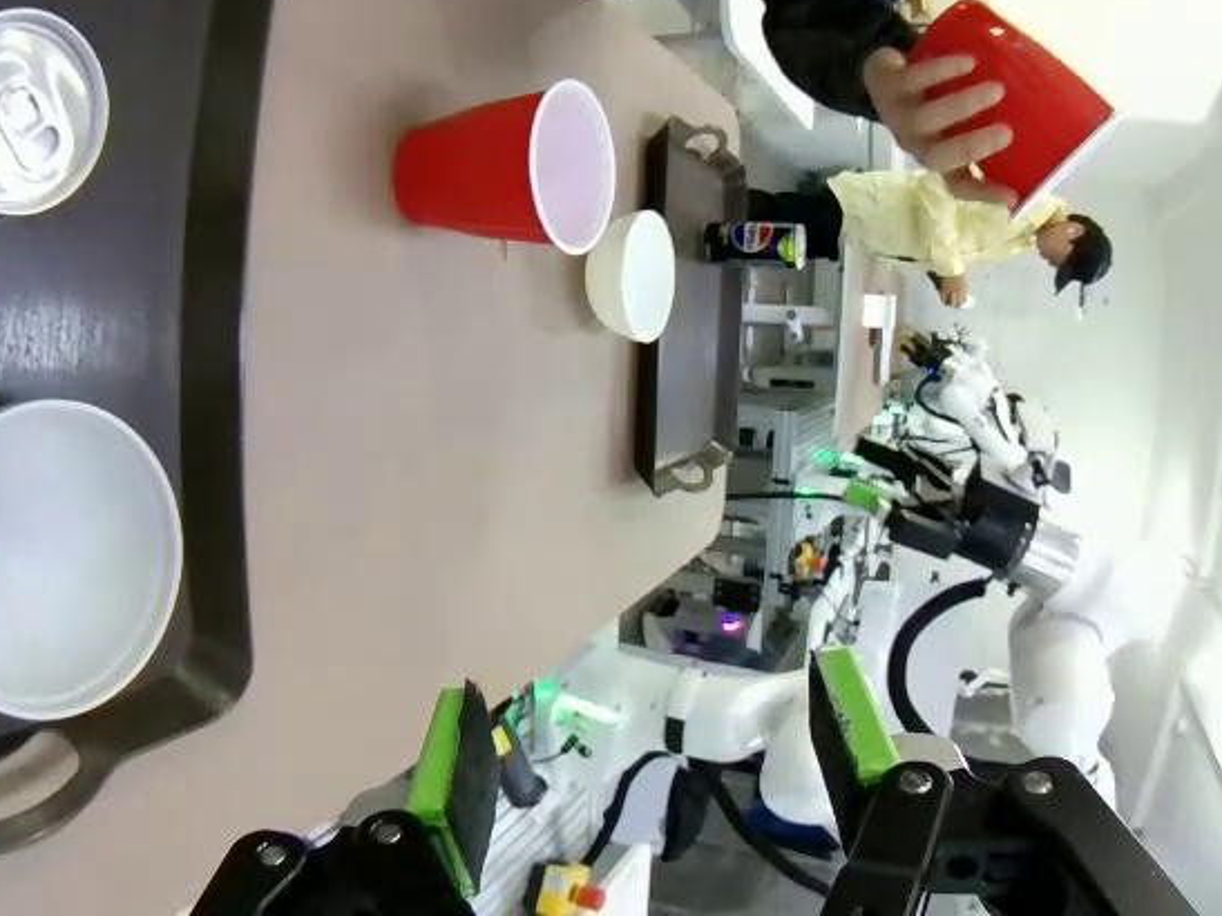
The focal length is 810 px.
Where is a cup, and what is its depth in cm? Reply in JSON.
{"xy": [517, 168], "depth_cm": 40.0}
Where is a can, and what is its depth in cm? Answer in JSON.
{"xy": [5, 112], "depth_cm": 14.7}
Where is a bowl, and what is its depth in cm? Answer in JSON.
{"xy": [45, 530], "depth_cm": 26.3}
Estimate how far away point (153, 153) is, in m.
0.301
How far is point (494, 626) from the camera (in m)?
0.600
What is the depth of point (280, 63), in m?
0.364
